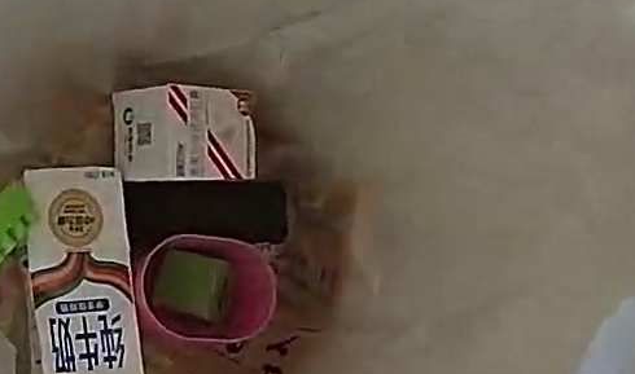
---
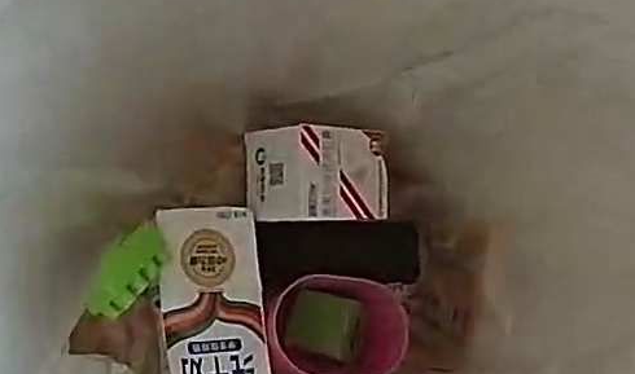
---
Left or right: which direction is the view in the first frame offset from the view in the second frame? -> right
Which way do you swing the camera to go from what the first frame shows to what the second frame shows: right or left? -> left
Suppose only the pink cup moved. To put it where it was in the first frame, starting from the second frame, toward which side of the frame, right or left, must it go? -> left
